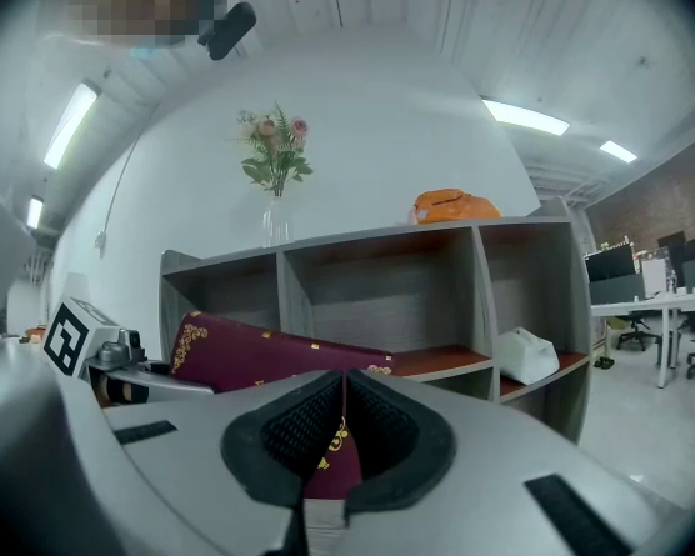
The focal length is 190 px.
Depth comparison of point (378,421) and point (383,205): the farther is point (383,205).
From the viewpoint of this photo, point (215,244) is 18.6 inches away.
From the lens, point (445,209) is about 11.4 inches away.
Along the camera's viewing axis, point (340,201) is 17.1 inches out.
